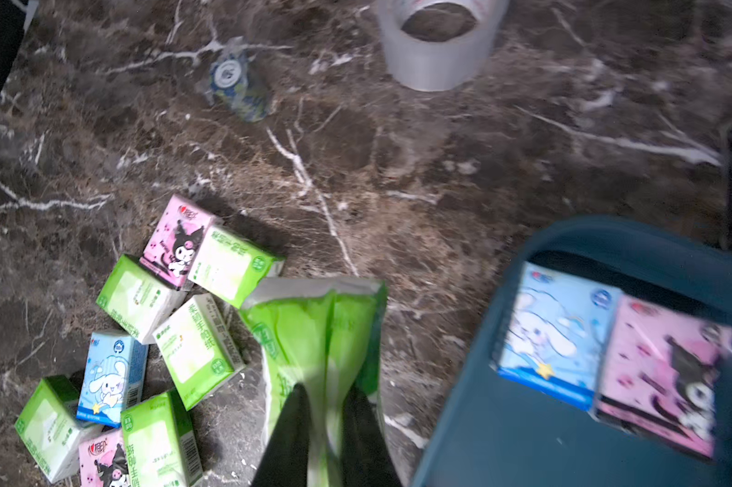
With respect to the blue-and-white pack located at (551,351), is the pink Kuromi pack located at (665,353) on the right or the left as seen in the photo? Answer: right
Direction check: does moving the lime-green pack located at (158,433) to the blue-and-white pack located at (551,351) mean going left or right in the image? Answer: right
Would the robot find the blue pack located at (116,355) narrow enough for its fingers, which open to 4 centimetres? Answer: No
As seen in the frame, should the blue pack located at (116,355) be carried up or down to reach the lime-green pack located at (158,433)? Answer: down
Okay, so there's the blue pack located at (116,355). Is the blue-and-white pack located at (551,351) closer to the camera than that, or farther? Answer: closer
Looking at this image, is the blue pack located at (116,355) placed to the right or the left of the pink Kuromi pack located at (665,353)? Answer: left
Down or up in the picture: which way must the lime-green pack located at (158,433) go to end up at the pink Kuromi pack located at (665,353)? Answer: up
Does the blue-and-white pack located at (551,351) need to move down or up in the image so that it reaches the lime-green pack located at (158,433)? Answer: down
